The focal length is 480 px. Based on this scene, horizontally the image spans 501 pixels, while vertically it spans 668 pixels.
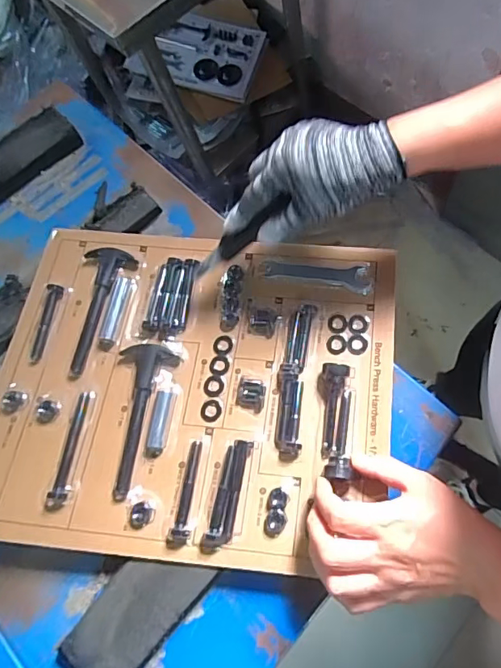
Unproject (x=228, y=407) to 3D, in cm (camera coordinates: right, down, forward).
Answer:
(-1.7, 6.7, 47.9)

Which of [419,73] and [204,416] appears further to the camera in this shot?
[419,73]

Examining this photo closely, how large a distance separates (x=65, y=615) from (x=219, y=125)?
4.356 feet

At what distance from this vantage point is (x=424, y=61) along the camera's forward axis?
115.6 centimetres

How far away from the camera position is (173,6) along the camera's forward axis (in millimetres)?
973

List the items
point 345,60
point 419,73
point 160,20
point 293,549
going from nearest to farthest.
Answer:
point 293,549, point 160,20, point 419,73, point 345,60

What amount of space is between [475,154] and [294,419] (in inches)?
11.09

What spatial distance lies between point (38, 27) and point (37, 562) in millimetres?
2417

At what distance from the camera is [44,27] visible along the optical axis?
2169 millimetres

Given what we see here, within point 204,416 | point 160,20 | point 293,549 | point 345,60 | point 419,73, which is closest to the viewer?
point 293,549

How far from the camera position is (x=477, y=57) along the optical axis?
1015 mm

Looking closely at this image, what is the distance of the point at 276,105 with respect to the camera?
1533mm

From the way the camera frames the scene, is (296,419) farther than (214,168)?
No

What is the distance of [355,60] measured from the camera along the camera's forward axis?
53.96 inches

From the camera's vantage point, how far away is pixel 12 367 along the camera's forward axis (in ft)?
1.74

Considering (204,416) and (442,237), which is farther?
(442,237)

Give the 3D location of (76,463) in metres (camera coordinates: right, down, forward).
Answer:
(-0.154, 0.114, 0.489)

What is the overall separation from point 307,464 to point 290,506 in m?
0.04

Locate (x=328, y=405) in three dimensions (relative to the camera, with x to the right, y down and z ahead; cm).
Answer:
(7.5, 6.3, 45.0)

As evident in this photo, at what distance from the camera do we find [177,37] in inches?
56.88

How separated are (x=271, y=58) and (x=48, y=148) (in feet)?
3.64

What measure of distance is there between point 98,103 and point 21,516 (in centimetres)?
163.4

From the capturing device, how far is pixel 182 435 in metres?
0.48
